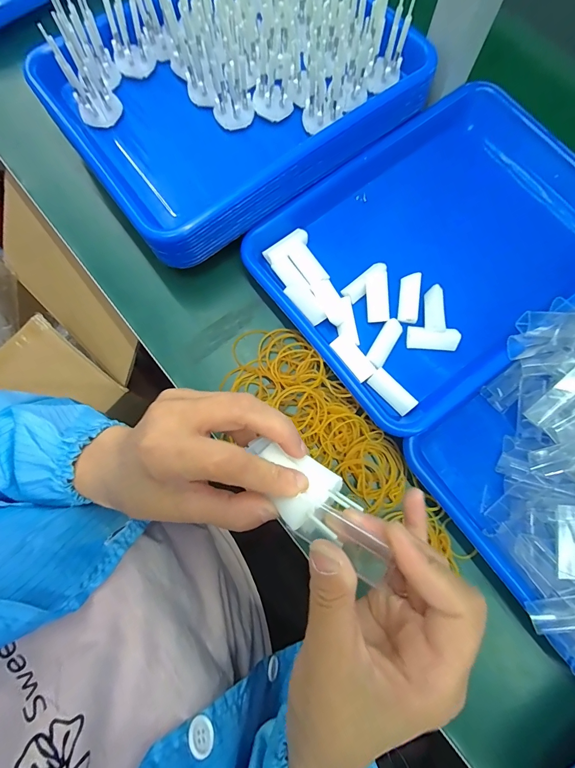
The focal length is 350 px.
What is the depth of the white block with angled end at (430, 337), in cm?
33.1
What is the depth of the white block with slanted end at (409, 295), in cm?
33.6
